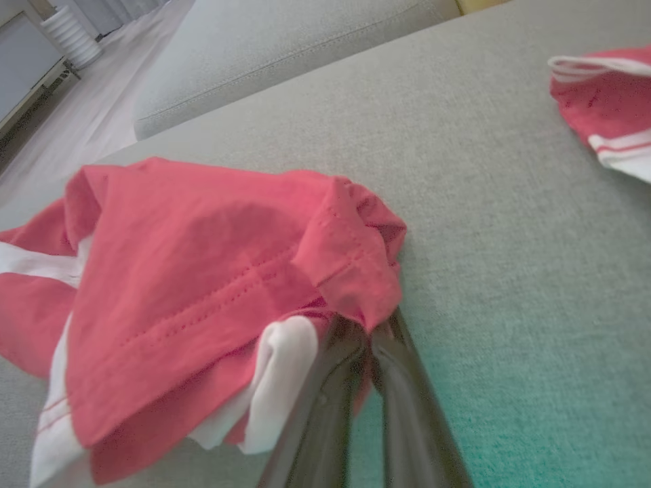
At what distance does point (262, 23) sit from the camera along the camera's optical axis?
0.541 metres

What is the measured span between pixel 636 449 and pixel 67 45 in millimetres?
3777

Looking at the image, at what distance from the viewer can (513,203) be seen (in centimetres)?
15.0

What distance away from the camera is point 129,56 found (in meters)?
2.526

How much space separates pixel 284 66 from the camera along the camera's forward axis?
505 millimetres

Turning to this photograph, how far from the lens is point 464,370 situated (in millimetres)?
121

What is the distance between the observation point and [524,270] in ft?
0.430

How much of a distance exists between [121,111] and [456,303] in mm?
2129

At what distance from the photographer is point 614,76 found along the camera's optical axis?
14.6cm

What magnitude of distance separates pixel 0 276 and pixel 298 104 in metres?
0.225

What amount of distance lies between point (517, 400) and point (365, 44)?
492 millimetres

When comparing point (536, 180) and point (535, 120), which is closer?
point (536, 180)

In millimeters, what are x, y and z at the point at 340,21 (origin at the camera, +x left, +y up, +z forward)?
(-22, 305, 479)

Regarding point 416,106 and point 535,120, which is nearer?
point 535,120

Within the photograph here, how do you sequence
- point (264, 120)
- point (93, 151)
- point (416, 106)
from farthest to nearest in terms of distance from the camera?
1. point (93, 151)
2. point (264, 120)
3. point (416, 106)

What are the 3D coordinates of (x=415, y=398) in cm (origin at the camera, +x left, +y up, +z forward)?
(-1.7, -3.0, 6.2)

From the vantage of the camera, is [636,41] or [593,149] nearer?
[593,149]

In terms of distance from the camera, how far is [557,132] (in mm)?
164

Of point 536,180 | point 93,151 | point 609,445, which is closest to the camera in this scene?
point 609,445

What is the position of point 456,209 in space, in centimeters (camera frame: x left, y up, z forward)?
(-6.4, 1.7, 16.1)

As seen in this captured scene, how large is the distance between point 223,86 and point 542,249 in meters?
0.527

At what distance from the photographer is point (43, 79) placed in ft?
8.142

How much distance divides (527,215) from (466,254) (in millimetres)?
33
